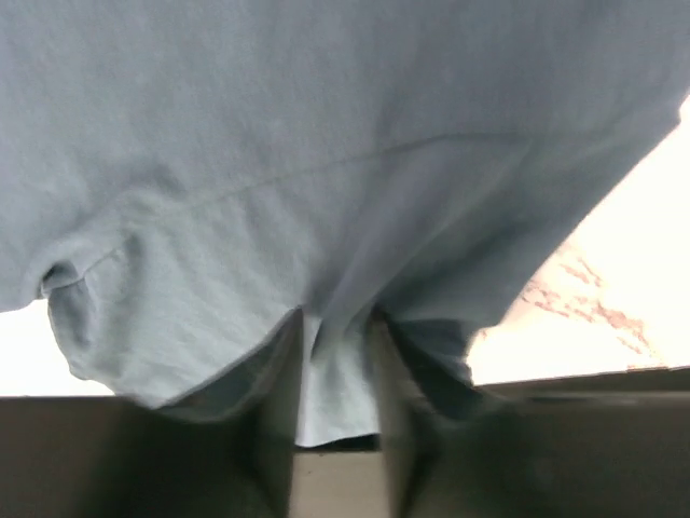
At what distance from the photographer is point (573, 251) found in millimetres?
118

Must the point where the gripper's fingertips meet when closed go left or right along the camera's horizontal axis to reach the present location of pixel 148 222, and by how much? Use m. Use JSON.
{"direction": "left", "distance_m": 0.069}

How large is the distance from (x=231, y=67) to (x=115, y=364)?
0.515 feet

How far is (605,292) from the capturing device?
0.401ft

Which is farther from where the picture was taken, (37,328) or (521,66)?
(37,328)

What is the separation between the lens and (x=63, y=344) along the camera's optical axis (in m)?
0.197

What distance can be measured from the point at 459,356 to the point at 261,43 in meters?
0.118

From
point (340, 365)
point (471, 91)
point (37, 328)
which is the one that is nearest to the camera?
point (471, 91)

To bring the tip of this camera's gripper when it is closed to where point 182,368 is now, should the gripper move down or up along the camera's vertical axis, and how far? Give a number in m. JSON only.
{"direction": "down", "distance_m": 0.030}

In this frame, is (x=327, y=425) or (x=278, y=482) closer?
(x=278, y=482)

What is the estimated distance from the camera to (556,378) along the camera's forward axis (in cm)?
14.5

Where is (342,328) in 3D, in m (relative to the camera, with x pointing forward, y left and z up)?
(0.148, 0.000, -0.024)

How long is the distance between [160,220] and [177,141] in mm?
33

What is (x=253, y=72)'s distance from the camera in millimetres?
114

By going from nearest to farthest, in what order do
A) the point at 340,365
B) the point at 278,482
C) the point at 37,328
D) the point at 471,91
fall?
the point at 278,482
the point at 471,91
the point at 340,365
the point at 37,328

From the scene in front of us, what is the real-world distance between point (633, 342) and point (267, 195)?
0.122 meters

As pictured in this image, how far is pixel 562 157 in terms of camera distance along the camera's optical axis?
0.338 feet

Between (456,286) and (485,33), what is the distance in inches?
2.71

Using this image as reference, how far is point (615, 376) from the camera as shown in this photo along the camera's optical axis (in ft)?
0.452

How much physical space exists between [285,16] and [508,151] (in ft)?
0.214

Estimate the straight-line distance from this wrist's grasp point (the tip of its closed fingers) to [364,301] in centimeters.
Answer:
1.5

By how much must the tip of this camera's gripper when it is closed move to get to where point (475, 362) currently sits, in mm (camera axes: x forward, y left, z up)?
(2, -50, -16)

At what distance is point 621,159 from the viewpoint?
101mm

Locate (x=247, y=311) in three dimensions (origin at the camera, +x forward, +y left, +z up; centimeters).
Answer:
(16.1, 3.7, -2.0)

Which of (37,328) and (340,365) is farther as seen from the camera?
(37,328)

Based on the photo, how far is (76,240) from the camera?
0.165m

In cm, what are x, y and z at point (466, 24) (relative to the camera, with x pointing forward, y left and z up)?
(9.4, -2.8, 5.3)
